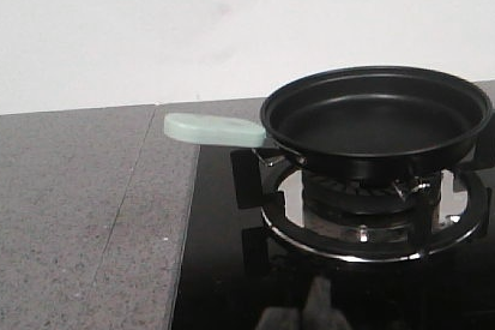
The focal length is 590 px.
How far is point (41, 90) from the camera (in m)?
0.681
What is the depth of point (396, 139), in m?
0.445
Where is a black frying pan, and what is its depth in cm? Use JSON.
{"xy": [368, 124], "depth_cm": 47.0}
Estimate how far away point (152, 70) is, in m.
0.681
